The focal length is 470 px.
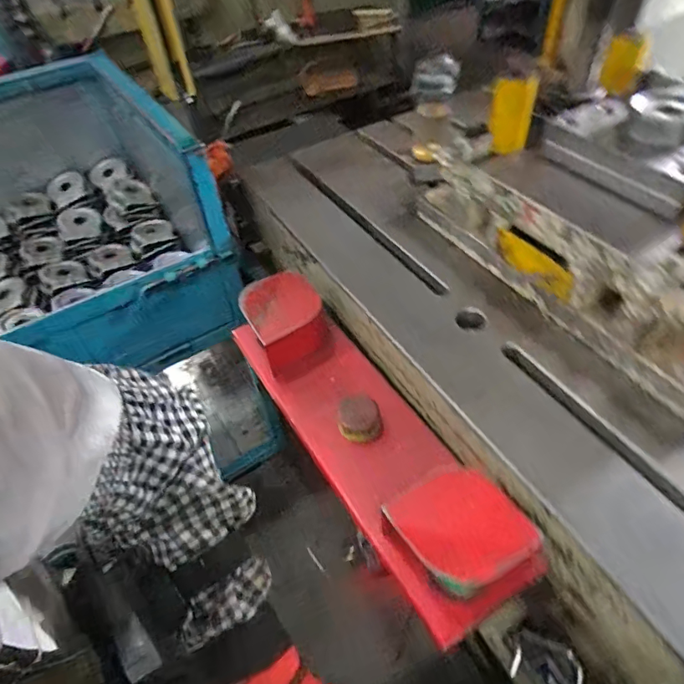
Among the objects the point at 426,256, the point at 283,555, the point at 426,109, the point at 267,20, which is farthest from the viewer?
the point at 267,20

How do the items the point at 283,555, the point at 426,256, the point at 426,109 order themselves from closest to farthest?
1. the point at 426,256
2. the point at 426,109
3. the point at 283,555

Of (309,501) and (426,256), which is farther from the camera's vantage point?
(309,501)

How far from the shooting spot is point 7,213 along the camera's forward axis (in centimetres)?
114.5

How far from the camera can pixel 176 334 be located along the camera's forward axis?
1008mm

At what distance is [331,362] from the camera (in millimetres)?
726

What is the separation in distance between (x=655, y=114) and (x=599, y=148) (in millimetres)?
74

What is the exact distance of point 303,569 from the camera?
1.199 metres

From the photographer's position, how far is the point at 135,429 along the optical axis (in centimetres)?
29.0

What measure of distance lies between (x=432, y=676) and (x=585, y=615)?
66.1 cm

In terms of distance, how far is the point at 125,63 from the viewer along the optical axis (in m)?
2.316

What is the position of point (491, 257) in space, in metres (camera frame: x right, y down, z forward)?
(0.225, -0.127, 0.713)

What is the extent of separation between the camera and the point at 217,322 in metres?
1.025

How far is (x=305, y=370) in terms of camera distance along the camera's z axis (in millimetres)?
725

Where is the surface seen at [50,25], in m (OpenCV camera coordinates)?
(-1.069, -1.161, 1.737)

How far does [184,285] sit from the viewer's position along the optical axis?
930 mm

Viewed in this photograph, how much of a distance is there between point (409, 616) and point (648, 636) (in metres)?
0.749

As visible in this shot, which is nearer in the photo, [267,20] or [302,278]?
[302,278]

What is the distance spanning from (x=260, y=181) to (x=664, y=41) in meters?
0.954

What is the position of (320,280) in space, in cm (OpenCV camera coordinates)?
(-3.3, -9.6, 74.1)

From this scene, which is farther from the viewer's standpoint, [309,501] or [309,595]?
[309,501]

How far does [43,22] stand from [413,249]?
186.2 centimetres

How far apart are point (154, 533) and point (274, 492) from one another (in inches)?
41.68
